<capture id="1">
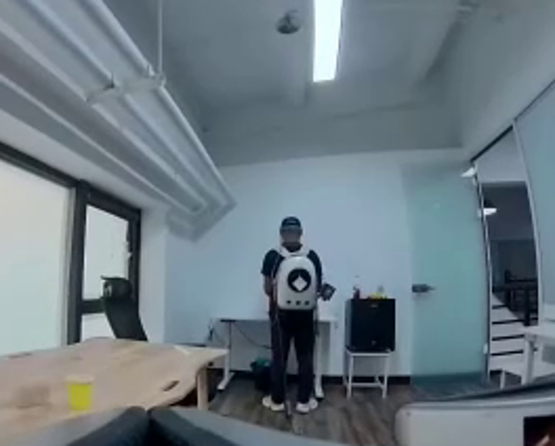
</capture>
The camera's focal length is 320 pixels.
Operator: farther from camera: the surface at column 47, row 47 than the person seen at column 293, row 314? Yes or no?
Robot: No
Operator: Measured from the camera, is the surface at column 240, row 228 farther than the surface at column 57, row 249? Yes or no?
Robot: Yes
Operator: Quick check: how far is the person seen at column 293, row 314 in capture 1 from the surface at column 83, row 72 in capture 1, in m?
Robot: ~2.22 m
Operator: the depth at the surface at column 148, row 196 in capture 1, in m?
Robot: ~2.32 m
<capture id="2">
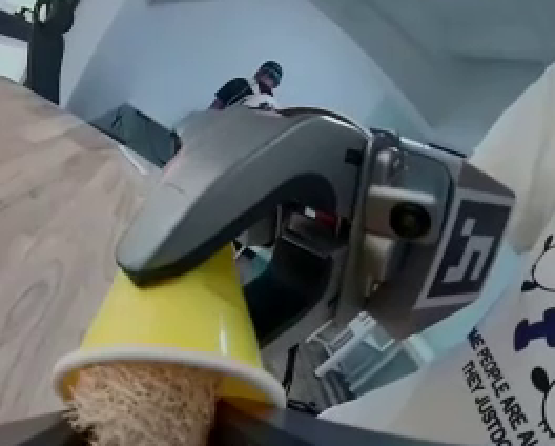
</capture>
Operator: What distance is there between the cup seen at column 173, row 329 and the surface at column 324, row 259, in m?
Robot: ~0.09 m
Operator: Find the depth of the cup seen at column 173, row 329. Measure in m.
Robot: ~0.08 m
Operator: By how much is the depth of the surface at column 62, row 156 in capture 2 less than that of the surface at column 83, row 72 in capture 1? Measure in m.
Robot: 0.52 m
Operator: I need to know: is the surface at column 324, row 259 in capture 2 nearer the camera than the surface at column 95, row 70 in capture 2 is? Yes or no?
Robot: Yes
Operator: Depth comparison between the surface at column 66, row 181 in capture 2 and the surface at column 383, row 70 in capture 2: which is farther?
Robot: The surface at column 383, row 70 in capture 2
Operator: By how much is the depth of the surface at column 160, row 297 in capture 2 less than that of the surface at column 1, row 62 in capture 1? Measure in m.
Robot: 0.77 m
